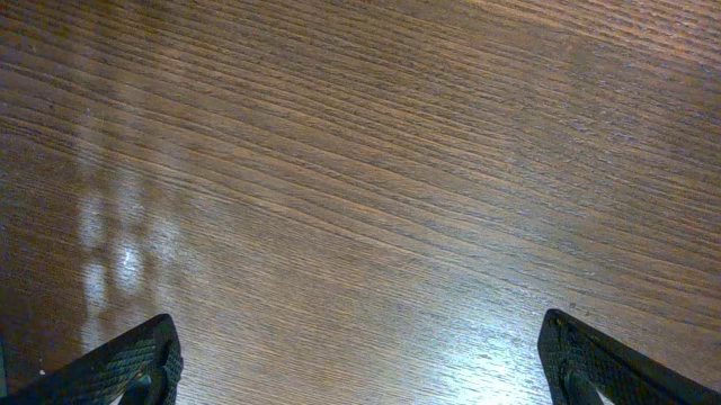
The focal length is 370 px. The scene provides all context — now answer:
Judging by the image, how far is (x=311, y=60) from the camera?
14.5 centimetres

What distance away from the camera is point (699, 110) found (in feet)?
0.456

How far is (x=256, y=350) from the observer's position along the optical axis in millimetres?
189

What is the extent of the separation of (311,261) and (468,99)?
3.86 inches

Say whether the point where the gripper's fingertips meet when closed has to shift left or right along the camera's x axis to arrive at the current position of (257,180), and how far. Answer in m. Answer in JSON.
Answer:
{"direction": "left", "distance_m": 0.045}

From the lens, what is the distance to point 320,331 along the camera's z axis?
0.597ft

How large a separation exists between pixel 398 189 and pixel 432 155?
0.020 m

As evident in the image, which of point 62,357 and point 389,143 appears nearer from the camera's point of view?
point 389,143

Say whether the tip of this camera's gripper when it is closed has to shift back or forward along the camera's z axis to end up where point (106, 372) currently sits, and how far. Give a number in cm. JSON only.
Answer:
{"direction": "back", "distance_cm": 2.6}

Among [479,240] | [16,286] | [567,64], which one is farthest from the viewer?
[16,286]

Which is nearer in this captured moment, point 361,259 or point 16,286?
point 361,259

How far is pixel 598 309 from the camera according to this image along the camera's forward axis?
6.57 inches

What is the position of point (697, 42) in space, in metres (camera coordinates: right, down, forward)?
(0.123, -0.059, 0.132)

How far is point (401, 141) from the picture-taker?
5.95 inches

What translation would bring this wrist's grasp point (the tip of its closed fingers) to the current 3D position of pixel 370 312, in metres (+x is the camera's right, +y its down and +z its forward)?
(0.005, 0.019, 0.081)

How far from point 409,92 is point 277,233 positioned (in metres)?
0.085

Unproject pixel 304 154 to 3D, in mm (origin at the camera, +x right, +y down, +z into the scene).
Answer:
(-24, -21, 156)

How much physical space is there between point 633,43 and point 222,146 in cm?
16.6

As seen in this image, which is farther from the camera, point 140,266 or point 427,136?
point 140,266

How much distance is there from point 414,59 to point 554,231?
94 mm

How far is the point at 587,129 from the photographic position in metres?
0.144

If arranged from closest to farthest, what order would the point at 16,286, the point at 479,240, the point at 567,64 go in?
the point at 567,64, the point at 479,240, the point at 16,286

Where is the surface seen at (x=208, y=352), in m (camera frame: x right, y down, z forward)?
(-0.080, 0.079, 0.192)

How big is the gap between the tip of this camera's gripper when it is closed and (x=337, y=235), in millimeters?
74

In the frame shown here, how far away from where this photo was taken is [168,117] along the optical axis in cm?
15.6

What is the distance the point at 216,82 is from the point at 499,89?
114mm

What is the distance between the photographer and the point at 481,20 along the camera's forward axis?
5.34 inches
